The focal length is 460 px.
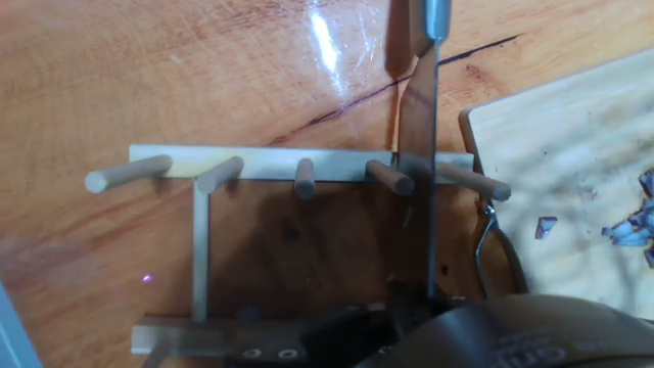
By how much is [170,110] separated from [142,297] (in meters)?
0.13

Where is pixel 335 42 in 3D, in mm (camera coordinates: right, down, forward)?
(1, -91, 295)

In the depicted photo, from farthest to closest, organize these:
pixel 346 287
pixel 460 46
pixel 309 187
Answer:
pixel 346 287, pixel 460 46, pixel 309 187

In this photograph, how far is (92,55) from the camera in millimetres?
288

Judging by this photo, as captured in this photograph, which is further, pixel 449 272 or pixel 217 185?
pixel 449 272

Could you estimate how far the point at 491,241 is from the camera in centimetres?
32.0

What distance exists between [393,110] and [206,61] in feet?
0.41

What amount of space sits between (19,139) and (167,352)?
16.5cm

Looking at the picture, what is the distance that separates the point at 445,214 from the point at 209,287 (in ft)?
0.55

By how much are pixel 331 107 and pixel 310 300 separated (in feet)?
0.44

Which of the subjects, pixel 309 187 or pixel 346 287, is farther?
pixel 346 287

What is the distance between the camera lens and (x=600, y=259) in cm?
30.7

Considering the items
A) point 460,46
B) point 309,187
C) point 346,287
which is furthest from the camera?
point 346,287

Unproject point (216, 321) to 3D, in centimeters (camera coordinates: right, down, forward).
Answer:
(-8.0, 9.3, 31.7)

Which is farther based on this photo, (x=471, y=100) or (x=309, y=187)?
(x=471, y=100)

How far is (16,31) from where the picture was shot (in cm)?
28.2

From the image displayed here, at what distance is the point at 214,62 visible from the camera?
0.29m

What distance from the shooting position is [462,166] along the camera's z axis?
0.995ft

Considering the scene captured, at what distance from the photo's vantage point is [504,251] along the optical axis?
32.1 cm

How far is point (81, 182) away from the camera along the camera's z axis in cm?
30.0

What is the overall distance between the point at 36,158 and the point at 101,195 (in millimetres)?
46

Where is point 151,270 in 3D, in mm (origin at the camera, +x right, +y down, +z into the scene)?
(-123, 57, 312)

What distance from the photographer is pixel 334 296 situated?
0.32m
